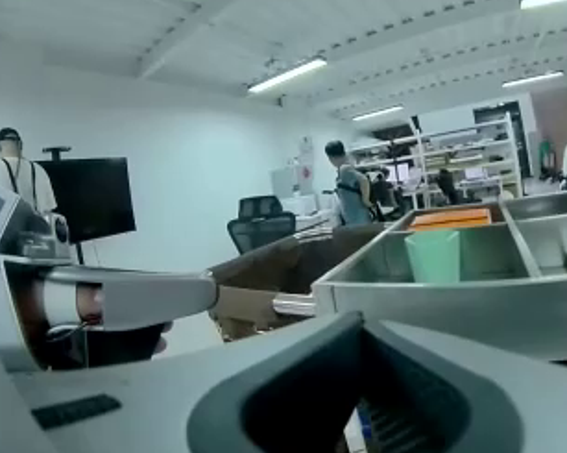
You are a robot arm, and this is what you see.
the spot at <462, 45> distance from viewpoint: 275 centimetres.
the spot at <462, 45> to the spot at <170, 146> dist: 417 centimetres.
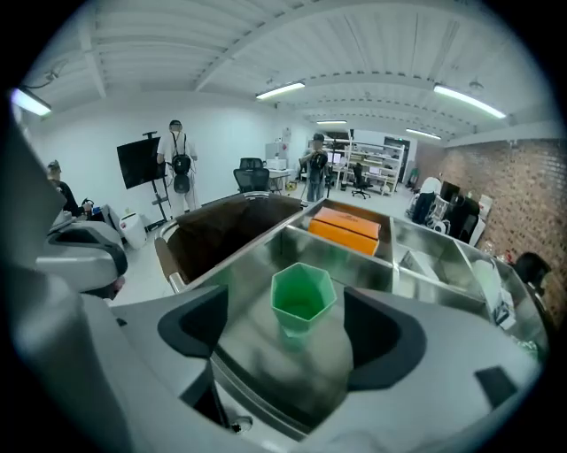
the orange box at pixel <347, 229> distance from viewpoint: 26 centimetres.
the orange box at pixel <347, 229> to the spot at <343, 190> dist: 454 centimetres.
